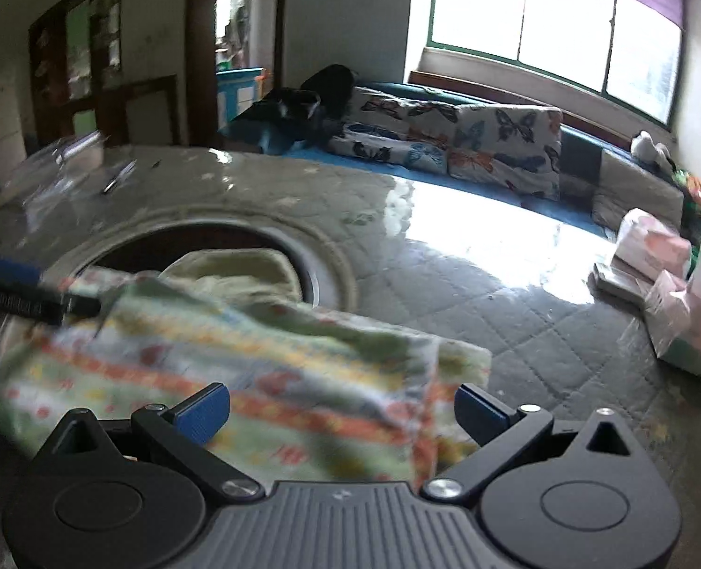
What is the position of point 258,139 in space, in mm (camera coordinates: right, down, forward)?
(-371, -600, 1302)

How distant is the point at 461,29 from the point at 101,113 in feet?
9.85

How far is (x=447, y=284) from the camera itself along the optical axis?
11.01 inches

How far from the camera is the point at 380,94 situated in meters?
1.63

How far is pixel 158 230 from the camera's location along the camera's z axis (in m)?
0.32

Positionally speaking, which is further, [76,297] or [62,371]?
[76,297]

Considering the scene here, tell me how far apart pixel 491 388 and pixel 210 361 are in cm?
16.5

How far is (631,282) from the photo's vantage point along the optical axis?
0.29 metres

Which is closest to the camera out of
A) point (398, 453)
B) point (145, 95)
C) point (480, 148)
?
point (398, 453)

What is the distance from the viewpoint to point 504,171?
1.50m

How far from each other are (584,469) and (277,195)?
1.310ft

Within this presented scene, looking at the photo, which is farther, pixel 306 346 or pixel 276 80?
pixel 276 80

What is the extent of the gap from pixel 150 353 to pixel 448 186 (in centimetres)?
143.5

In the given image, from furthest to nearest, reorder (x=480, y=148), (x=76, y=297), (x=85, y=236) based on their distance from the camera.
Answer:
(x=480, y=148) → (x=85, y=236) → (x=76, y=297)

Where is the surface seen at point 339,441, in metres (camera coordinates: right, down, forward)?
(-0.005, 0.070, 0.144)

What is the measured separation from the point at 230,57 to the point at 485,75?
2.75 m

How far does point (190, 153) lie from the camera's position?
542 mm

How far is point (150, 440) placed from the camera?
0.216 ft

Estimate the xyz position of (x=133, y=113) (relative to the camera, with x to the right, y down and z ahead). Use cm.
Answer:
(-184.7, -151.1, 228.9)

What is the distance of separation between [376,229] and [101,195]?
0.40m

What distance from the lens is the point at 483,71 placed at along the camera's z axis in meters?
1.96

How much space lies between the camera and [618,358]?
0.721 ft

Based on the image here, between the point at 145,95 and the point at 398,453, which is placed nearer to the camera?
the point at 398,453
